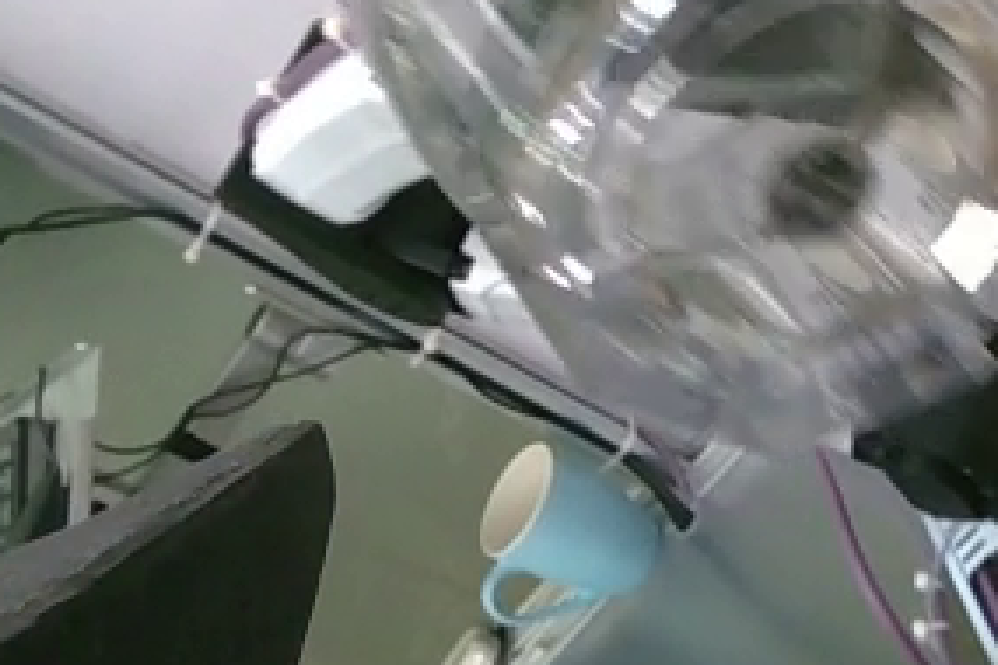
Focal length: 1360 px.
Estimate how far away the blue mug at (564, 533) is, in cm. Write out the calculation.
Physical size ≈ 12.2 cm
Endpoints: (481, 533), (660, 533)
Size in pixels = 660 - 481 = 179 px
Depth = focal length * physical size / size in pixels = 1360 * 12.2 / 179 = 92.7 cm
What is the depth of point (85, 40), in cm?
76.9
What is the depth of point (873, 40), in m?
0.126
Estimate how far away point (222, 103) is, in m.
0.800
